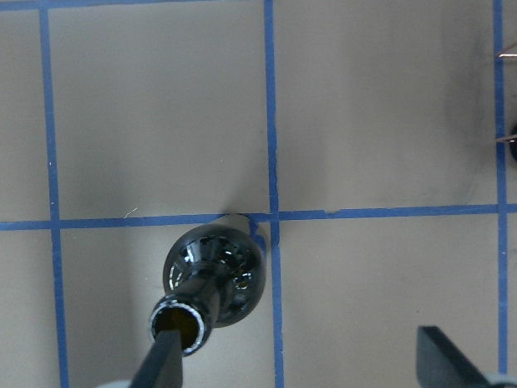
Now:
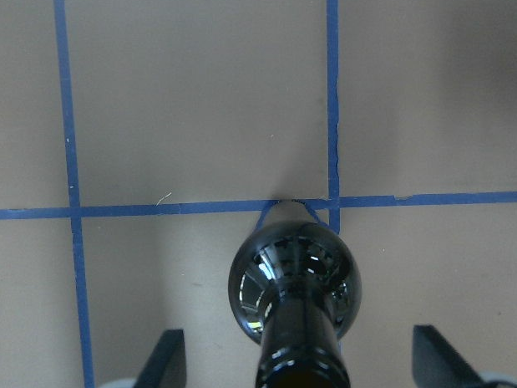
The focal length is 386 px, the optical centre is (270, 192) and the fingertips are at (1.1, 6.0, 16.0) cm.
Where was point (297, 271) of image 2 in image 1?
[211, 259]
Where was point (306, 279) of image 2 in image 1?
[217, 267]
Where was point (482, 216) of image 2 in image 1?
[399, 228]
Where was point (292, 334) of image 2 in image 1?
[188, 291]
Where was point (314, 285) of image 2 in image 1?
[221, 272]
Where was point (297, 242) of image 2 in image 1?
[217, 240]
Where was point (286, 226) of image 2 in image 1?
[213, 228]
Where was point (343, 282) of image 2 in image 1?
[248, 272]
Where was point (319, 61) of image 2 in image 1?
[260, 101]
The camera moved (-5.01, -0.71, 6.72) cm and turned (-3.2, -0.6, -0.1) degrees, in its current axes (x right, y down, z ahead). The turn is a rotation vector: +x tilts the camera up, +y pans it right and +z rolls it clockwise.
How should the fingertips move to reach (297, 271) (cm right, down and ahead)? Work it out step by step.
Same point in image 1: (211, 259)
Lens distortion: small
With the camera's turn undone = (211, 259) rotated by (3.2, 0.6, 0.1) degrees = (215, 237)
Shift in x = 215 - 297 = -82 px
Pixels from centre = 215 - 270 = -55 px
Depth = (focal length × move right - pixels from centre × move ahead) / shift = (386 × (-5.01) - (-55) × 6.72) / (-82) = (-1933.86 - (-369.6)) / (-82) = -1564.26 / (-82) = 19.1 cm
Right of the camera = (x - centre x) × depth / focal length = (297 - 270) × 19.1 / 386 = 1.3 cm
Down from the camera = (y - centre y) × depth / focal length = (271 - 192) × 19.1 / 386 = 3.9 cm
From the fingertips = (right, down, depth) - fingertips = (1.3, 3.9, 19.1) - (1.1, 6.0, 16.0) = (0.2, -2.1, 3.1) cm
Between the fingers? no
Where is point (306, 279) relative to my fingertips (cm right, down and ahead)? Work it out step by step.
Same point in image 1: (217, 267)
Lens distortion: small
With the camera's turn undone = (217, 267) rotated by (3.2, 0.6, 0.1) degrees = (221, 245)
Shift in x = 221 - 306 = -85 px
Pixels from centre = 221 - 270 = -49 px
Depth = (focal length × move right - pixels from centre × move ahead) / shift = (386 × (-5.01) - (-49) × 6.72) / (-85) = (-1933.86 - (-329.28)) / (-85) = -1604.58 / (-85) = 18.9 cm
Right of the camera = (x - centre x) × depth / focal length = (306 - 270) × 18.9 / 386 = 1.8 cm
Down from the camera = (y - centre y) × depth / focal length = (279 - 192) × 18.9 / 386 = 4.3 cm
From the fingertips = (right, down, depth) - fingertips = (1.8, 4.3, 18.9) - (1.1, 6.0, 16.0) = (0.7, -1.7, 2.9) cm
Between the fingers? no
